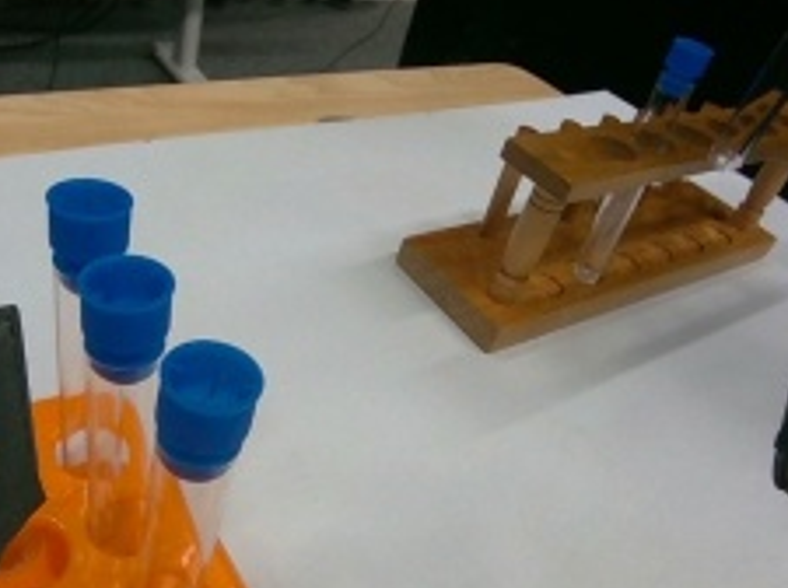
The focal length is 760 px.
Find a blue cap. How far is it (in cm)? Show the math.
Pixel: (211, 386)
Opposite edges: (178, 477), (223, 344)
Size in the image = sqrt((223 - 178)^2 + (477 - 344)^2) = 140 px
Actual size: about 2.3 cm
Distance from the camera = focal length * actual size / size in the image = 760 * 2.3 / 140 = 12.5 cm
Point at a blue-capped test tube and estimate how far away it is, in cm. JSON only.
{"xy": [691, 54], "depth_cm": 30.3}
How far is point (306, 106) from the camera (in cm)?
52.1
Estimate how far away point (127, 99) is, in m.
0.47
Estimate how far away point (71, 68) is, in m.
1.81
